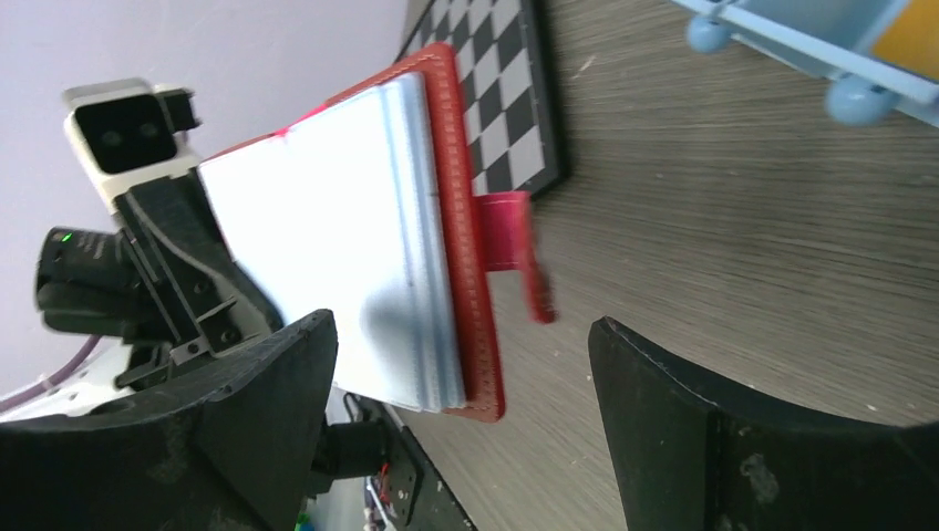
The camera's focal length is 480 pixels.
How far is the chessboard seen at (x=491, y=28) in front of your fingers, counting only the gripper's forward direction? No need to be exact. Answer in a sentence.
Measured along the approach axis, the fingertips are short of the chessboard by 34 centimeters.
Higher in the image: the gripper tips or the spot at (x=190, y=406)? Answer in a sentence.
The gripper tips are higher in the image.
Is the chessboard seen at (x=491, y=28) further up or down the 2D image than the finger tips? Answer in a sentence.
The chessboard seen at (x=491, y=28) is further up in the 2D image.
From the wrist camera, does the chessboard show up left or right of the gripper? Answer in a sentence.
In the photo, the chessboard is found to the right of the gripper.
